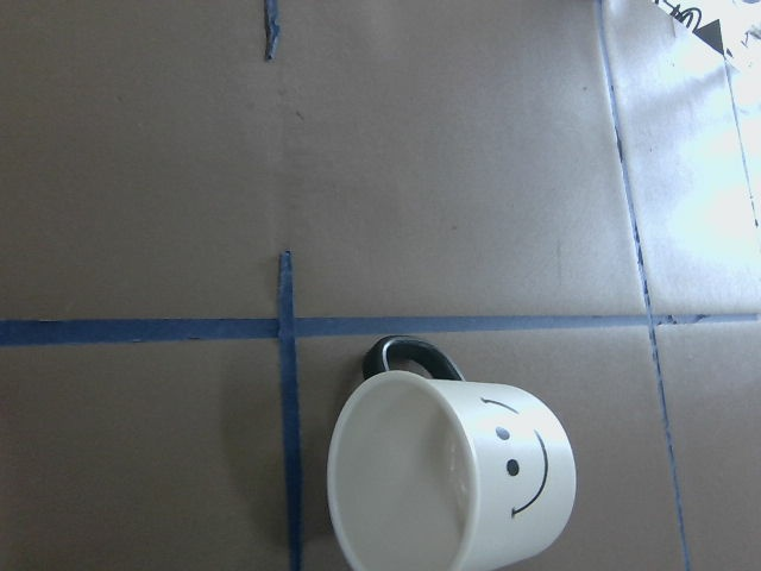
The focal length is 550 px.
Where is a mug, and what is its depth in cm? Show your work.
Location: (434, 493)
Endpoints: (329, 453), (571, 453)
Span in pixels = 571 - 329 = 242 px
True span: about 11.6 cm
Depth = focal length * true span / span in pixels = 550 * 11.6 / 242 = 26.4 cm
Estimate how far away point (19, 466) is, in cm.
19.8
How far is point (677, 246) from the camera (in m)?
0.599
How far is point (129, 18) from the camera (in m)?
0.255
